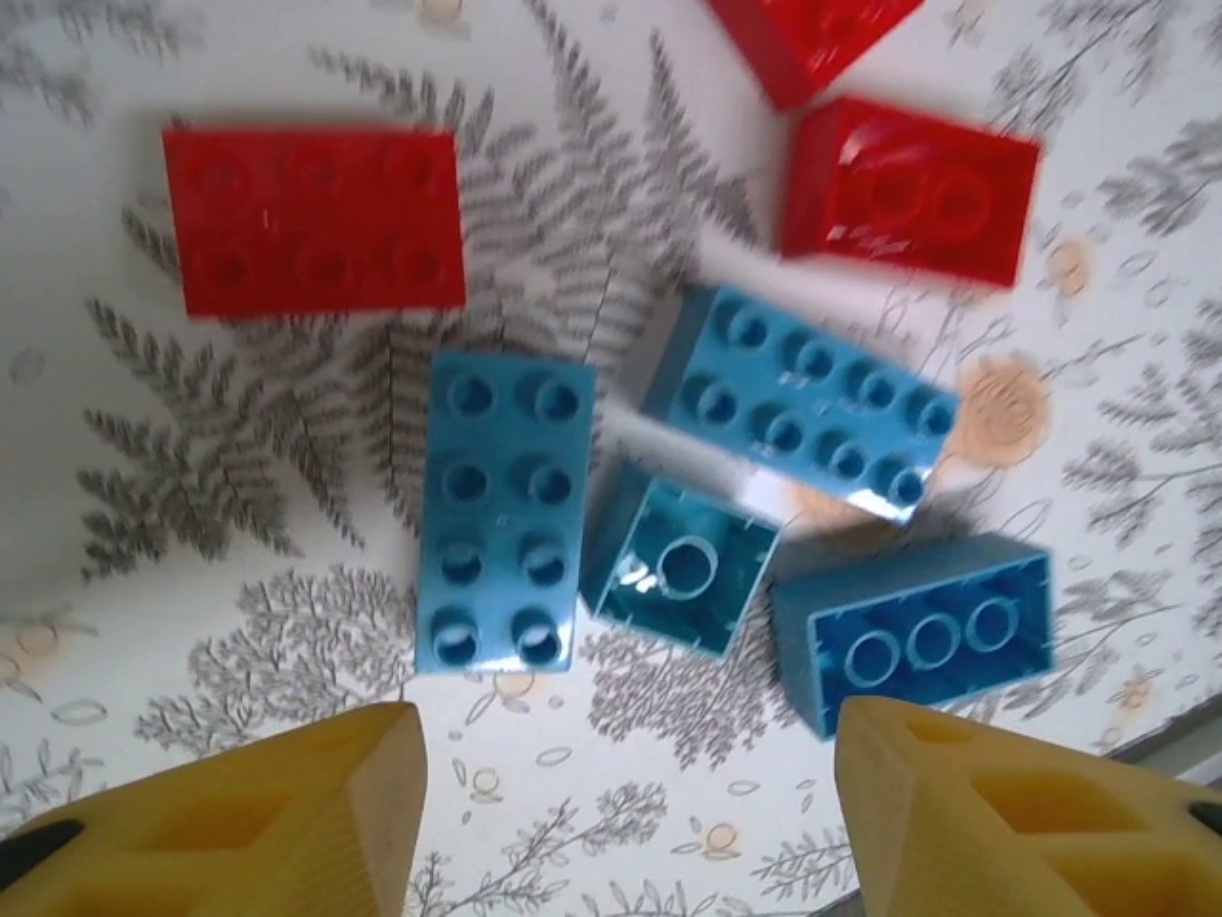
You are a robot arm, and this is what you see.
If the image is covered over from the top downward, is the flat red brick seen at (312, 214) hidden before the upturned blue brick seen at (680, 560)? yes
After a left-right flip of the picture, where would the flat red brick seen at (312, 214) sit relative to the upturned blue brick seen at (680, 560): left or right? right
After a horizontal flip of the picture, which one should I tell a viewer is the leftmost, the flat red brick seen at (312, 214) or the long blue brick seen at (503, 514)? the long blue brick
